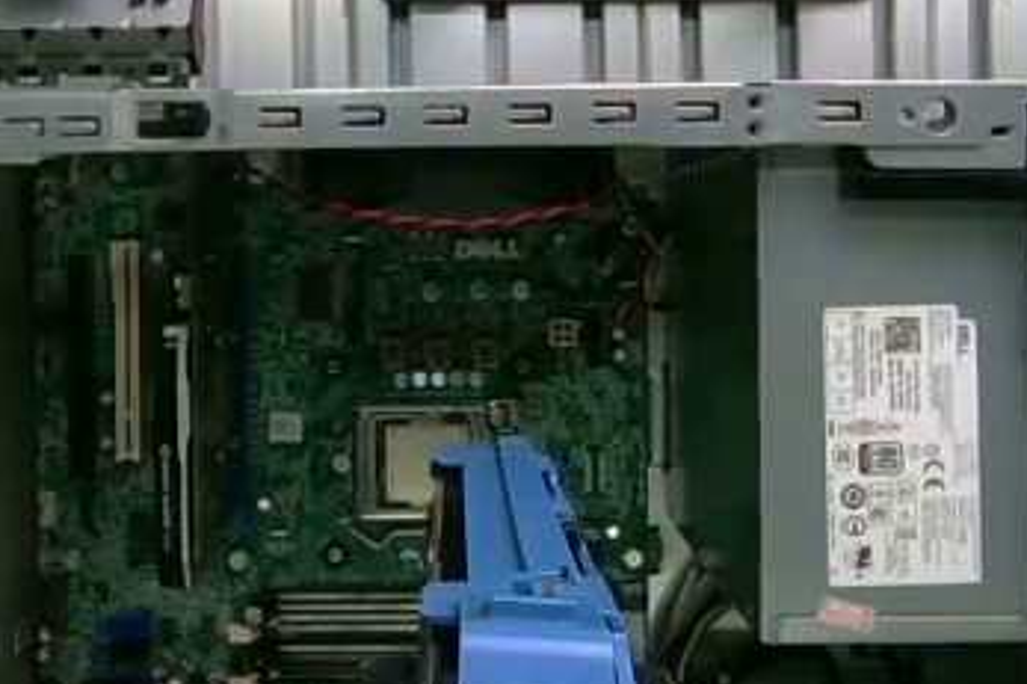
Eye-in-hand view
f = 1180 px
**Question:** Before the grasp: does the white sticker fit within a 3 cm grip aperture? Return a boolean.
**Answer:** false

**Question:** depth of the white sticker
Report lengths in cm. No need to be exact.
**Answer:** approximately 32 cm

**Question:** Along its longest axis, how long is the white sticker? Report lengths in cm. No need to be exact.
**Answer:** approximately 8 cm

